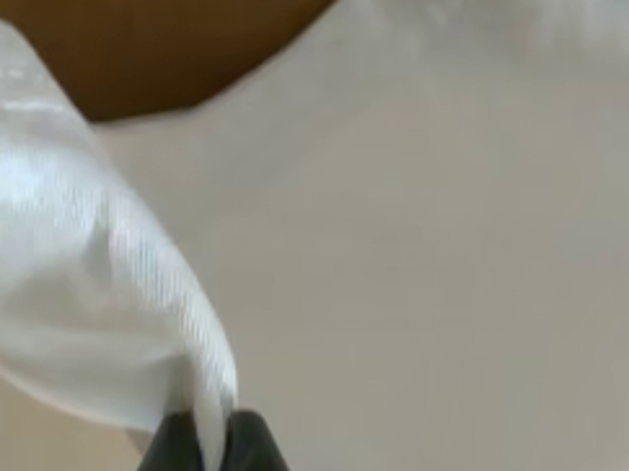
[request] At what distance from the camera does the spot at [350, 244] appear?
[reply] 18 centimeters.
[request] How far off is the spot at [467, 182] from whoever took this picture?
[reply] 18 centimeters.
[request] How far is the spot at [210, 29] from me, looking through this camera?
[reply] 17 centimeters.
[request] Camera-to-spot at [239, 21] range?
[reply] 17 centimeters.
[request] Give the depth of the spot at [350, 182] relative to the camera.
[reply] 18 centimeters.
